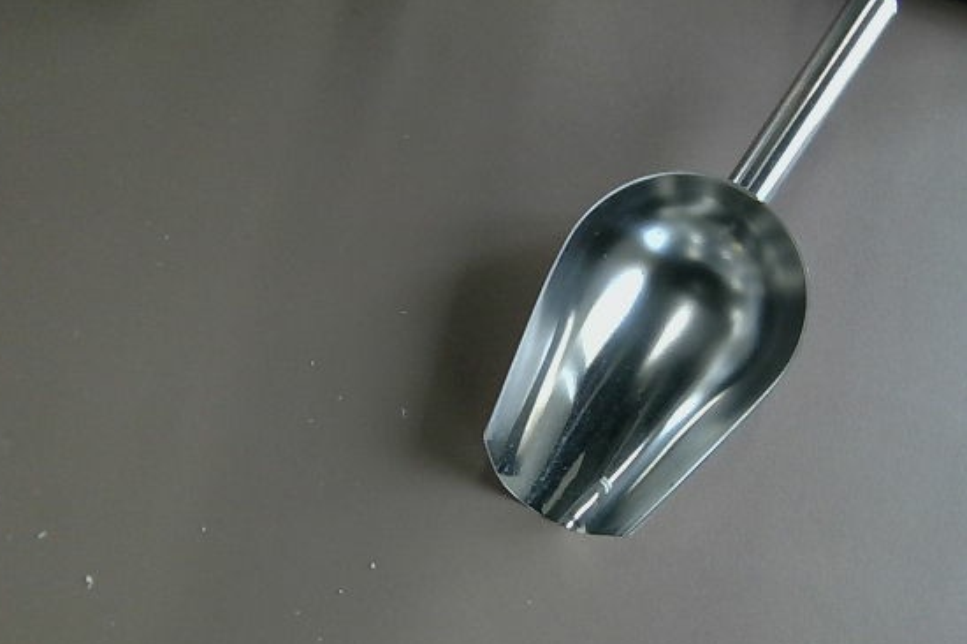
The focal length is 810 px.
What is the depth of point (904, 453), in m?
0.349
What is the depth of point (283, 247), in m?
0.349
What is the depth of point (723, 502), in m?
0.343
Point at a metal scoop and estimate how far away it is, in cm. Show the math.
Pixel: (663, 329)
Endpoints: (603, 197), (805, 298)
Size in pixels = √((805 − 603)² + (298 − 197)²) = 226 px
True size ≈ 8.6 cm
Depth = focal length × true size / size in pixels = 810 × 8.6 / 226 = 30.8 cm
